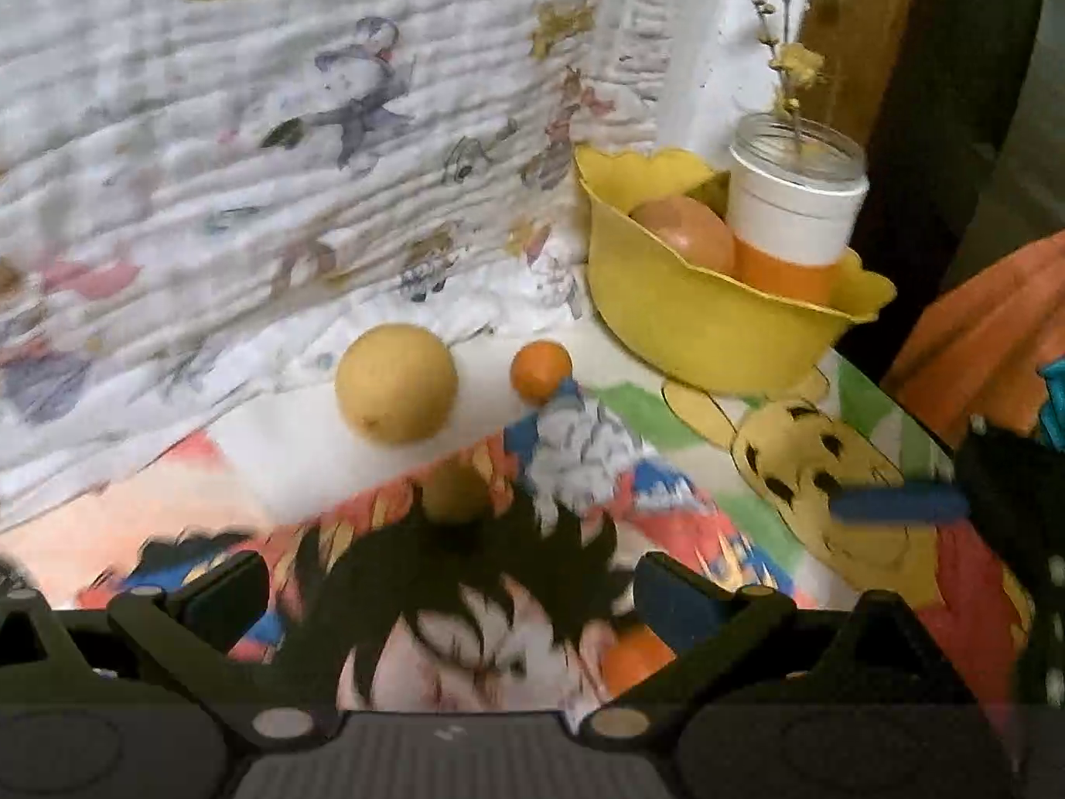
To grasp the dull yellow round fruit at <397, 381>, the gripper must open about 2 inches.
The segment joining the yellow bowl at <706, 329> and the dull yellow round fruit at <397, 381> has a length of 7 inches.
